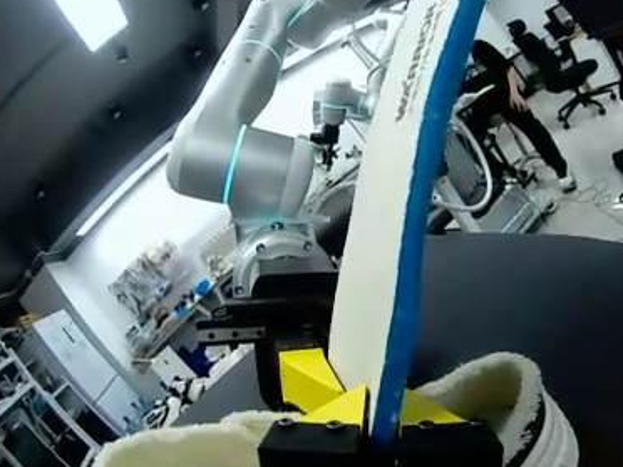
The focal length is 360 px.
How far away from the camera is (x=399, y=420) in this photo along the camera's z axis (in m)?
0.084

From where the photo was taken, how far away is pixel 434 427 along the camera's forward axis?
0.247 feet

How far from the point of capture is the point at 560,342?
0.513 feet

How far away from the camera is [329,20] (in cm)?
58.2

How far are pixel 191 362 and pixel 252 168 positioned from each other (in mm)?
4089

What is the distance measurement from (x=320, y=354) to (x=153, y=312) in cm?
476.6

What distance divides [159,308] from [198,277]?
0.702 m

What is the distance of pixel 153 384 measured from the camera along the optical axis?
3604mm

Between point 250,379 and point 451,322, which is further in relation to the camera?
point 250,379

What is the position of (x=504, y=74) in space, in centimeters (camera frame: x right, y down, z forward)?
(117.4, -106.0, 185.7)

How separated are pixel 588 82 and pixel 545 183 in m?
1.914

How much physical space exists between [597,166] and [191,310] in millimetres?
4294

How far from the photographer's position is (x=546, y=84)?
2563 mm

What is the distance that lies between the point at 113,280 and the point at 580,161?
17.085 feet

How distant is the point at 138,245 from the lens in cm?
429.6

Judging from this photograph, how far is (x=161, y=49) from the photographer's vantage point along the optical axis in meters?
3.522

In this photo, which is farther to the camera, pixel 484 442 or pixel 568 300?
pixel 568 300

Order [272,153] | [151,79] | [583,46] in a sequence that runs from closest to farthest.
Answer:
[272,153], [583,46], [151,79]

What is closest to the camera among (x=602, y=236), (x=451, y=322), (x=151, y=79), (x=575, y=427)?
(x=575, y=427)

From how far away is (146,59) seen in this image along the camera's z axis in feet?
11.435

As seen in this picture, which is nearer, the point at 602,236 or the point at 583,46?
the point at 602,236

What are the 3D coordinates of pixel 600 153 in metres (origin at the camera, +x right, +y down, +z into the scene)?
(1.866, -0.595, 1.728)

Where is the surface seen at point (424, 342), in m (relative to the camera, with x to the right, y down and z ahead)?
(0.088, 0.087, 0.261)
